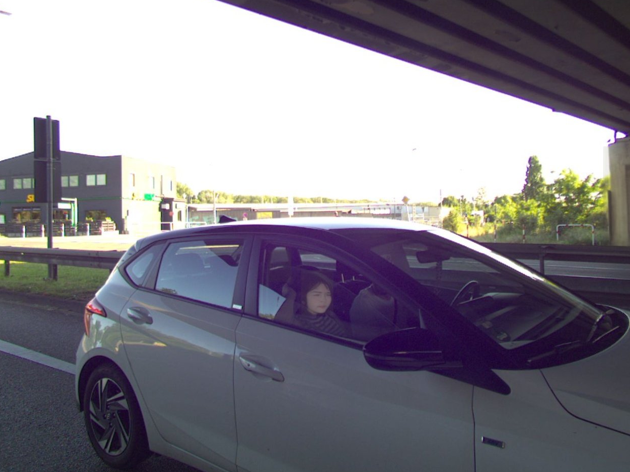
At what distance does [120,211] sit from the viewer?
4661cm

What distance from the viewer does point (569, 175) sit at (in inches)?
1974

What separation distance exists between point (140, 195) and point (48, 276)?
3949 cm

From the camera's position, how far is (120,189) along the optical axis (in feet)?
152

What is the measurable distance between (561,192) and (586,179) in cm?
252

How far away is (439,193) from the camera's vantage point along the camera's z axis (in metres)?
38.4

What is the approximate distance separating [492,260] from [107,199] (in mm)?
48859

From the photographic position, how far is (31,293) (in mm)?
8783

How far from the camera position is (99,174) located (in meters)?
47.0

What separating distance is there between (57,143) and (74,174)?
41.0m

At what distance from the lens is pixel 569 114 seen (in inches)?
717

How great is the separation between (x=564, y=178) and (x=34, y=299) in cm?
5156

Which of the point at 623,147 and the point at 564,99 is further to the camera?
the point at 623,147

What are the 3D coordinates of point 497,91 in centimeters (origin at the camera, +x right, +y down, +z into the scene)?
(521, -405, 1472)

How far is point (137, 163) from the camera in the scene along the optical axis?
4884 centimetres

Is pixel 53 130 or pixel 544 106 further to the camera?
pixel 544 106

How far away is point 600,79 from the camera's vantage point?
45.9 feet

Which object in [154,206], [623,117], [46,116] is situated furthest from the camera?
[154,206]

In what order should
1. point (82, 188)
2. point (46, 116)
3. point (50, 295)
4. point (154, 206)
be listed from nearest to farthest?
point (50, 295) → point (46, 116) → point (82, 188) → point (154, 206)

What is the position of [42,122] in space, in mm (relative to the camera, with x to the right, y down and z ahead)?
(-5943, -2401, 10551)

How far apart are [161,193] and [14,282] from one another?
44821mm

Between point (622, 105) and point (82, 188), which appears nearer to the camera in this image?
point (622, 105)

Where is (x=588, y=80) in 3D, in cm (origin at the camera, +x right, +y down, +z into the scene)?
(739, -414, 1408)
